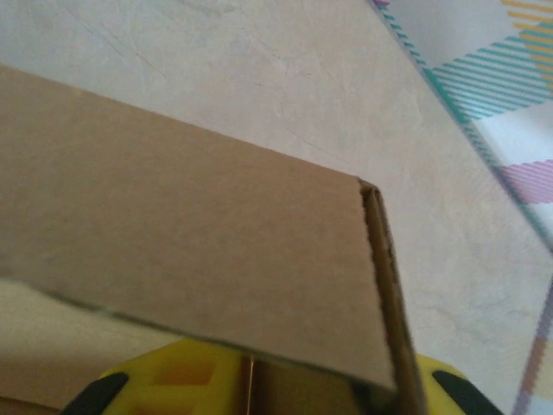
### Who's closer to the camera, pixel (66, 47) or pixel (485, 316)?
pixel (66, 47)

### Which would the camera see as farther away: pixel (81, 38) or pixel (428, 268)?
pixel (428, 268)

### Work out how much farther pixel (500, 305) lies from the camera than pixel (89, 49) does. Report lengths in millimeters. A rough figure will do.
230

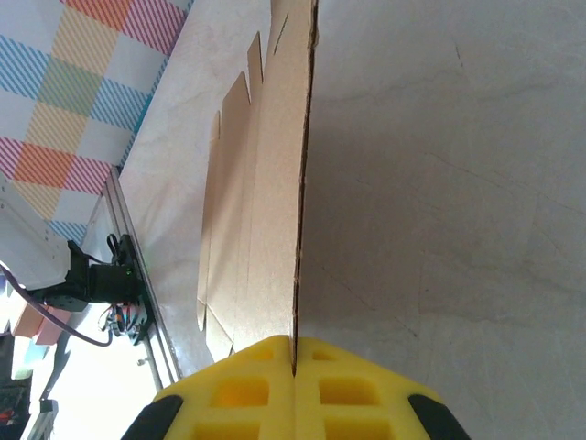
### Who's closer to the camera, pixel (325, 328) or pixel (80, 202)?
pixel (325, 328)

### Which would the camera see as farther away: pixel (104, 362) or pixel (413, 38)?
pixel (104, 362)

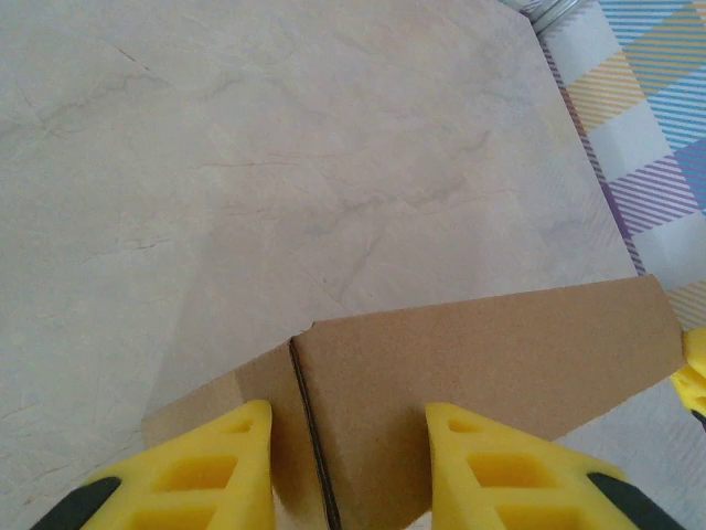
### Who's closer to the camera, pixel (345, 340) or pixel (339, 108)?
pixel (345, 340)

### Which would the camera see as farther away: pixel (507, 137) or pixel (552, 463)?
pixel (507, 137)

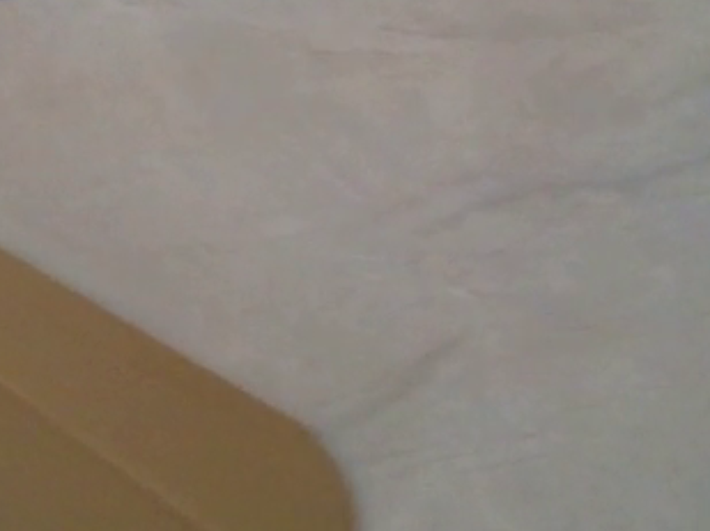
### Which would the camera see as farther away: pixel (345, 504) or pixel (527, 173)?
pixel (527, 173)

